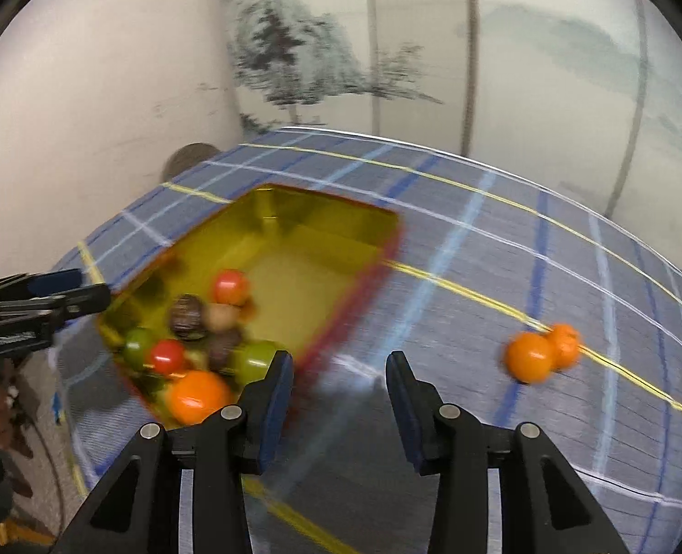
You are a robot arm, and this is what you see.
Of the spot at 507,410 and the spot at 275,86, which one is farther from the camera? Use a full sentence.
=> Comparing how far the spot at 275,86 and the spot at 507,410 are from the camera, the farther is the spot at 275,86.
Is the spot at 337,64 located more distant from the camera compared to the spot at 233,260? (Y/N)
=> Y
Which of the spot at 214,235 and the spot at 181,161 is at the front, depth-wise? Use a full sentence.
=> In the depth comparison of the spot at 214,235 and the spot at 181,161, the closer one is the spot at 214,235.
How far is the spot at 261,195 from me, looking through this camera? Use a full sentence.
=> The estimated depth of the spot at 261,195 from the camera is 12 inches.
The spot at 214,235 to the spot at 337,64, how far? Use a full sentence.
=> The segment joining the spot at 214,235 and the spot at 337,64 has a length of 45 inches.
